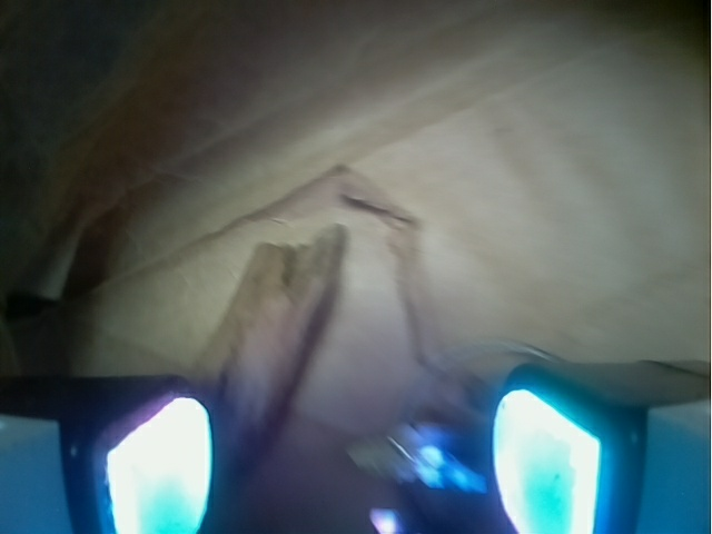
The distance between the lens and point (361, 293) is 9.3 cm.
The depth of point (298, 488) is 9.0 cm.
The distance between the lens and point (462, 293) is 9.1 cm.
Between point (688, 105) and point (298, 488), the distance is 14.9 cm.
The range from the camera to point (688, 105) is 9.1 cm.
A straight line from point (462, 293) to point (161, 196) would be 8.1 cm long.
